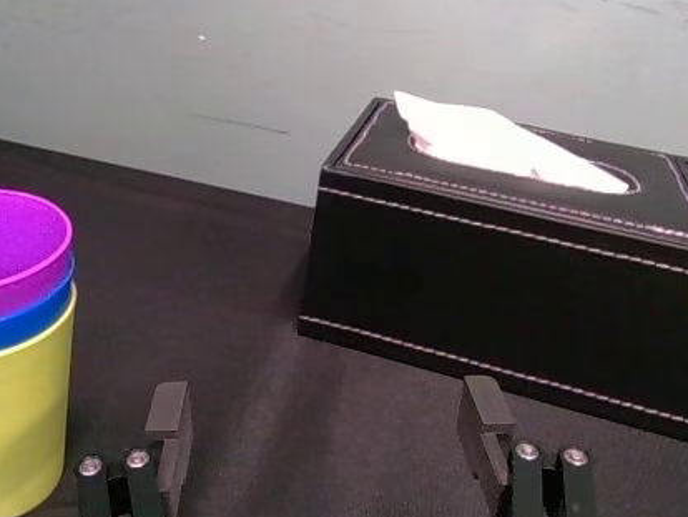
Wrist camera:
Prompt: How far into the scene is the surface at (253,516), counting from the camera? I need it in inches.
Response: It's roughly 9.6 in from the lens.

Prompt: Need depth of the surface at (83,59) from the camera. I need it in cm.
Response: I'd estimate 74.1 cm.

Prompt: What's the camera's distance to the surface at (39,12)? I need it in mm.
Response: I'd say 727 mm.

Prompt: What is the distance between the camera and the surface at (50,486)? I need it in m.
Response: Approximately 0.233 m.

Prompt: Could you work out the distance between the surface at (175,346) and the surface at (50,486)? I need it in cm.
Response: It comes to 9.9 cm.

